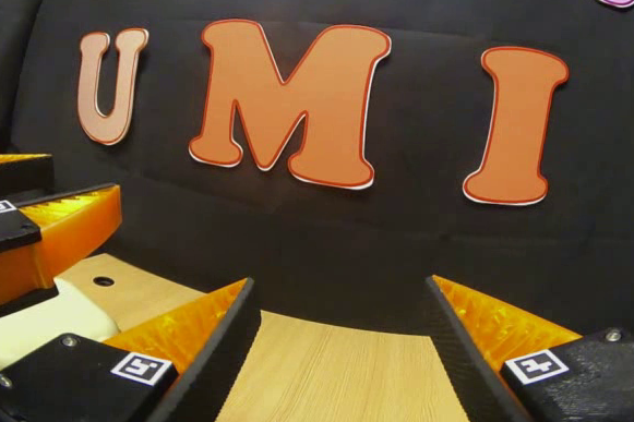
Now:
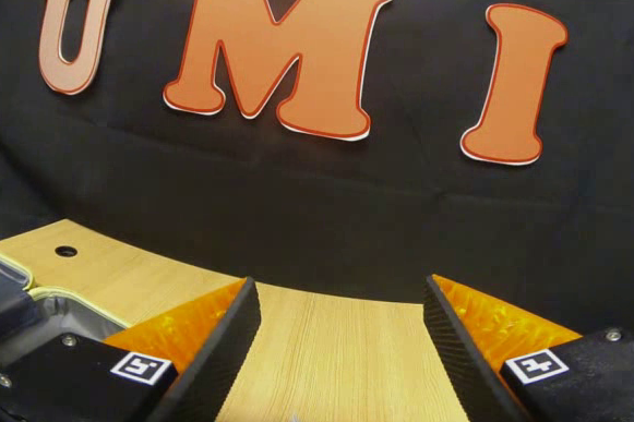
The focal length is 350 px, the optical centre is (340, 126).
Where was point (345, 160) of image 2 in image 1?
[353, 207]
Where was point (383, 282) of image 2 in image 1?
[396, 317]
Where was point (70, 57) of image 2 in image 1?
[105, 111]
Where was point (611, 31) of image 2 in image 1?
[616, 58]
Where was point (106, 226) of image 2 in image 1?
[142, 260]
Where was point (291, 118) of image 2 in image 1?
[302, 170]
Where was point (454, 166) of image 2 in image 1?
[458, 209]
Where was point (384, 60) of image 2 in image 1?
[384, 112]
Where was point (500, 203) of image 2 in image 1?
[506, 242]
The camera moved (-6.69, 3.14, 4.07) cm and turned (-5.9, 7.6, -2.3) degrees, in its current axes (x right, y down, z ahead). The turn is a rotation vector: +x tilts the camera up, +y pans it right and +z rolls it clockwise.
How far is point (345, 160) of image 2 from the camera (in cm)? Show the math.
Same point in image 1: (353, 207)
Lens distortion: too large to triangulate
Depth by eye ≈ 54.0 cm
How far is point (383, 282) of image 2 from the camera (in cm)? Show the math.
Same point in image 1: (396, 317)
Lens distortion: too large to triangulate
Depth by eye ≈ 59.9 cm
